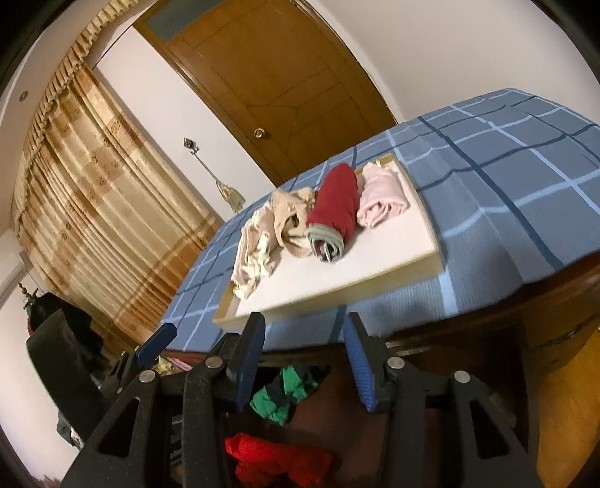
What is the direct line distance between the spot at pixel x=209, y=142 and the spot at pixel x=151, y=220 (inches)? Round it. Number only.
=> 26
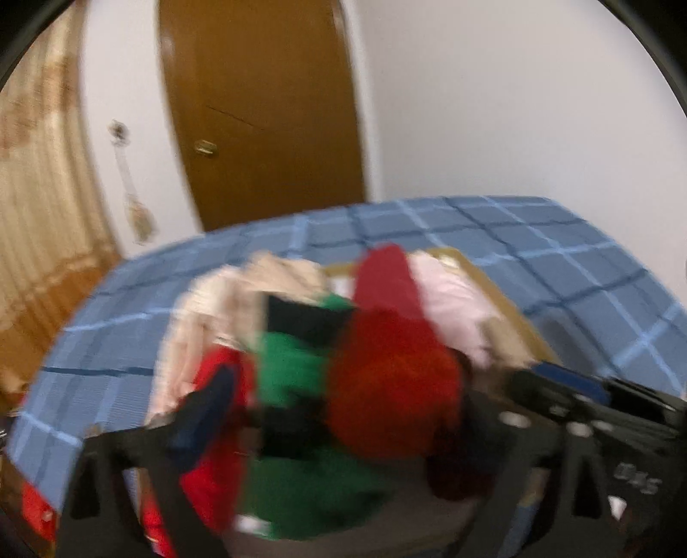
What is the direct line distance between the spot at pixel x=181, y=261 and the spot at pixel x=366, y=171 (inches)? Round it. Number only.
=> 45
